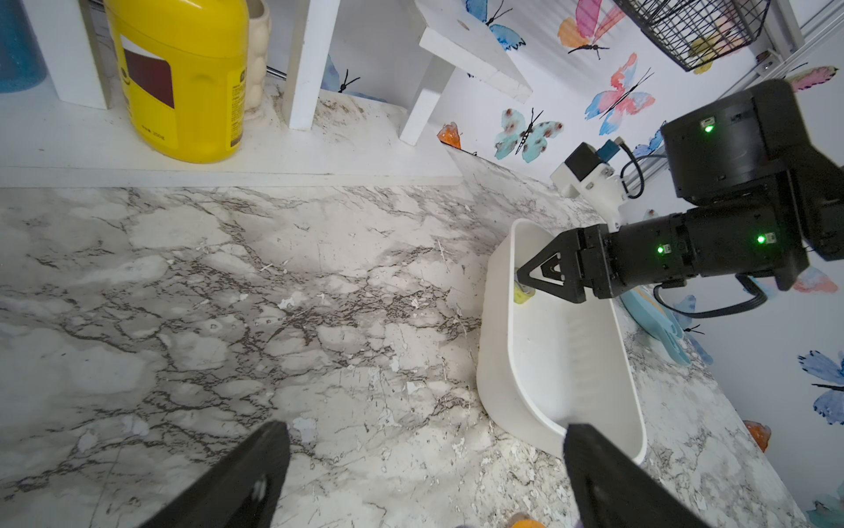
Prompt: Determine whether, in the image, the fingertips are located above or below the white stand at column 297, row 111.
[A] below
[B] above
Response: A

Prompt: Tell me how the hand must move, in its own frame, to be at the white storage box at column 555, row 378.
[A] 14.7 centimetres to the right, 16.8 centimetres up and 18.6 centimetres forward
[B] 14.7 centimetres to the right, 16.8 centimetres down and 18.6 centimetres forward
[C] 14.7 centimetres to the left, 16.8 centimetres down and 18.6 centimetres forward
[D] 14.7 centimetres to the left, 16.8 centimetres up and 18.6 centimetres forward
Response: B

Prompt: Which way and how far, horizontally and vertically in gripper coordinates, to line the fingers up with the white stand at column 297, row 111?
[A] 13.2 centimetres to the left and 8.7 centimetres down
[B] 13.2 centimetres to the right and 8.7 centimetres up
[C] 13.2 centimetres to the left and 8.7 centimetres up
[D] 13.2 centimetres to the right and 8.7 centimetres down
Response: C

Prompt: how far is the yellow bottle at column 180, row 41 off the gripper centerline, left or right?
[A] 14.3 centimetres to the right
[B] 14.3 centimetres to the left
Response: B

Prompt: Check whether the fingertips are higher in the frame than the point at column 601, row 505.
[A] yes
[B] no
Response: A

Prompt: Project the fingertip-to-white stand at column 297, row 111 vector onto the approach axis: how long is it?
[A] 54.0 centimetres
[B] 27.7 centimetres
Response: B

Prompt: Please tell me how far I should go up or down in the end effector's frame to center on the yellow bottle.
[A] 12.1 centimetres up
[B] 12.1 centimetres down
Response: A

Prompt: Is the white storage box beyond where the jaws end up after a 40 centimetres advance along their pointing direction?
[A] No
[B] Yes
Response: A

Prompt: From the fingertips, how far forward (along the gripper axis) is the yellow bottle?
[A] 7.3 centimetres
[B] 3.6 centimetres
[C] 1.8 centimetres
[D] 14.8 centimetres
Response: D

